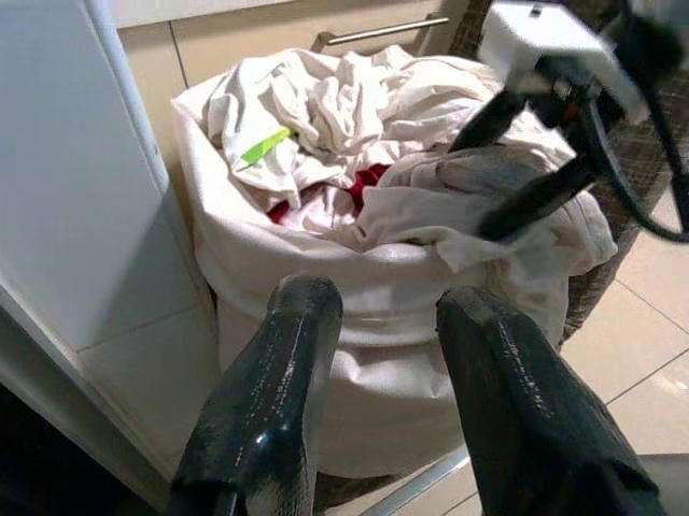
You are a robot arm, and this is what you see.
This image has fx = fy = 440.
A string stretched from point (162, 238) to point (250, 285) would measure 0.095 m.
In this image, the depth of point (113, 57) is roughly 0.250 m.
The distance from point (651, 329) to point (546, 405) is 1.177 m.
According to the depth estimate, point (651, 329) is 1.012 m from the camera.
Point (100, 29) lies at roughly 0.238 m from the camera.
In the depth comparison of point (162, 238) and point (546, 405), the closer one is point (546, 405).
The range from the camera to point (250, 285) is 0.307 m.
